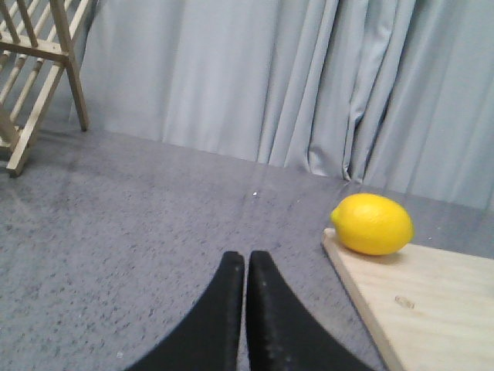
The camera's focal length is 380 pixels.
> Would the lemon at [373, 223] go between two walls 5 centimetres apart?
No
> Say how far the lemon at [373, 223] is from the wooden rack at [35, 69]. Give it in centimeters. Use a full sentence.
Taking depth into account, the lemon at [373, 223] and the wooden rack at [35, 69] are 49.5 centimetres apart.
> How far from the camera would you say the lemon at [373, 223] is, in centimeters? Tell me briefly.
The depth of the lemon at [373, 223] is 39.2 centimetres.
